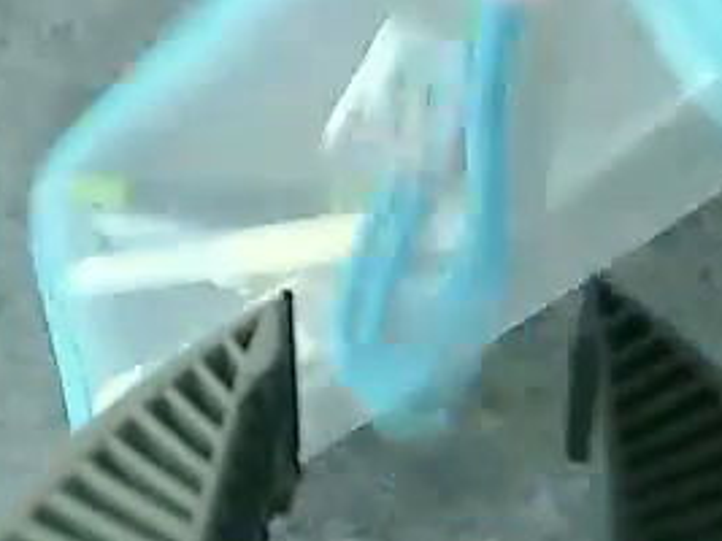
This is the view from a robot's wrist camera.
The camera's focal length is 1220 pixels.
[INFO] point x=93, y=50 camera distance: 387 mm.
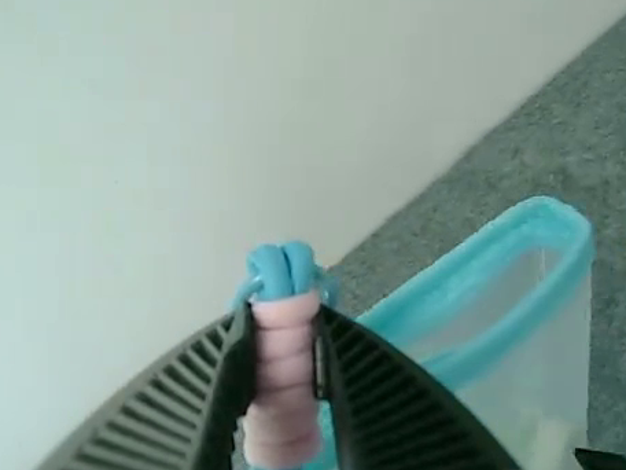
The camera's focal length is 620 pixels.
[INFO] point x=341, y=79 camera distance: 483 mm.
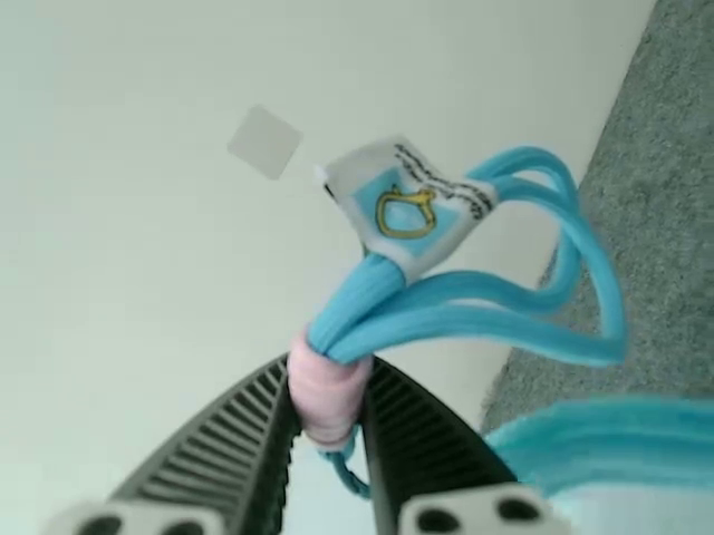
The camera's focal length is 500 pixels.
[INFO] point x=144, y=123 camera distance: 487 mm.
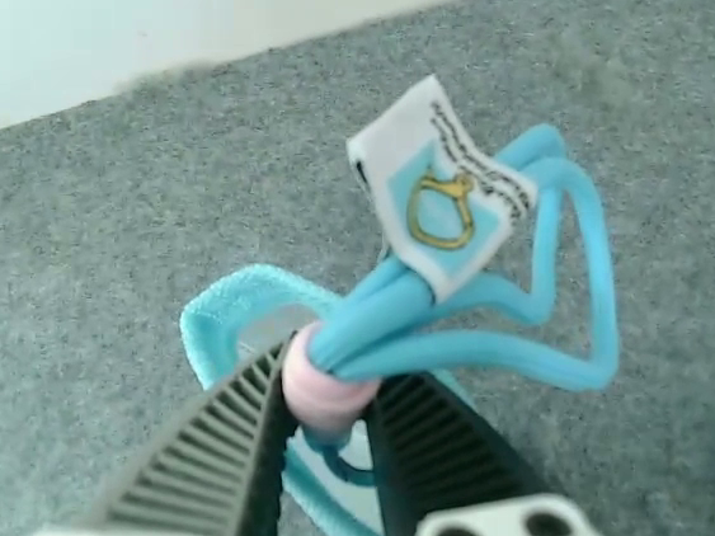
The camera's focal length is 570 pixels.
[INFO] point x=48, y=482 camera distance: 285 mm.
